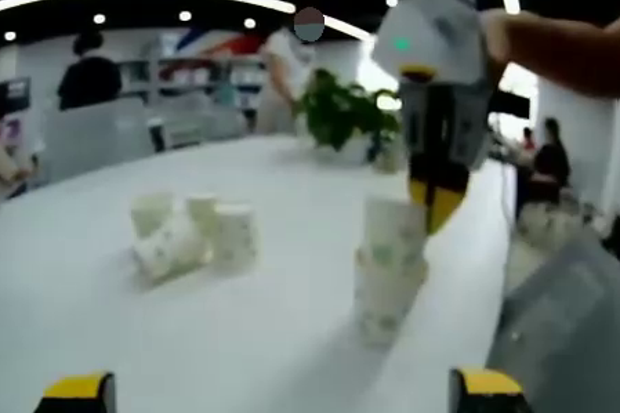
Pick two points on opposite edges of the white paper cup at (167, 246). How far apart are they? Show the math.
True size ≈ 6.4 cm
Edge pixels: (157, 231), (184, 272)
Size in the image = √((184 - 157)² + (272 - 231)²) = 49 px
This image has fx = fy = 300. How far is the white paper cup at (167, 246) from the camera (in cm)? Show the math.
Distance = focal length × true size / size in the image = 300 × 6.4 / 49 = 39.2 cm
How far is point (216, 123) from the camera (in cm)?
288.7
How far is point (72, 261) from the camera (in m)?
0.403
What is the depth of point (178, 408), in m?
0.214
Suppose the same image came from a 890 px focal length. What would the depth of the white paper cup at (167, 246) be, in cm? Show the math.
Distance = focal length × true size / size in the image = 890 × 6.4 / 49 = 116.2 cm
